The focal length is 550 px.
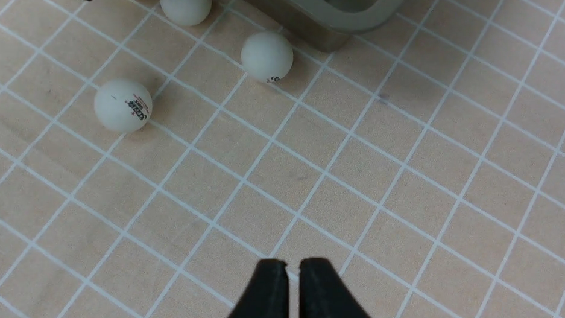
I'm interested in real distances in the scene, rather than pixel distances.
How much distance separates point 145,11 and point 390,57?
0.205m

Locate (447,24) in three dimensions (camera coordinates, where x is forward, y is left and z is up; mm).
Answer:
(469, -141, 115)

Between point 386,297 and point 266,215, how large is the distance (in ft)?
0.333

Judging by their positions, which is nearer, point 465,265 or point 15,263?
point 15,263

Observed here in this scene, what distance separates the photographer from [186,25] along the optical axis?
0.446 metres

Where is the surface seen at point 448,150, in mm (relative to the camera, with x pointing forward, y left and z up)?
(428, -130, 7)

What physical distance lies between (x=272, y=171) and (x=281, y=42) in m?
0.098

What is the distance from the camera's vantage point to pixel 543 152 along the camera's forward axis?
0.434 meters

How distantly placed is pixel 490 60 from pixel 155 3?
0.282m

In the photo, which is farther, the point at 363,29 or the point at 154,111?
the point at 154,111

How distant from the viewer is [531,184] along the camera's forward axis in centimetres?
42.4

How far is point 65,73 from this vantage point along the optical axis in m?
0.423

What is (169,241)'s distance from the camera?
38.5cm

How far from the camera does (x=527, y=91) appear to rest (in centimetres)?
45.3

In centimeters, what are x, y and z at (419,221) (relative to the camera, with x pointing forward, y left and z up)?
(40.6, -10.1, -4.6)

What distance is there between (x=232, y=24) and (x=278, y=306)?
38.4 centimetres

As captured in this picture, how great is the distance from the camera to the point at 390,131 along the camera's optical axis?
0.429 meters

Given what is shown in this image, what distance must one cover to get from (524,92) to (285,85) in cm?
19.6

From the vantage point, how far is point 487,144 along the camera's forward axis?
1.419ft

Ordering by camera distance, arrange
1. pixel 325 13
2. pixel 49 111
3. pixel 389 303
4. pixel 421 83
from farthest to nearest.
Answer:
1. pixel 421 83
2. pixel 49 111
3. pixel 389 303
4. pixel 325 13

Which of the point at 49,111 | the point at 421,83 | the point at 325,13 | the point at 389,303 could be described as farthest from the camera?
the point at 421,83

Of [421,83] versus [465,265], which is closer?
[465,265]

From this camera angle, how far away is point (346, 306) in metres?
0.093
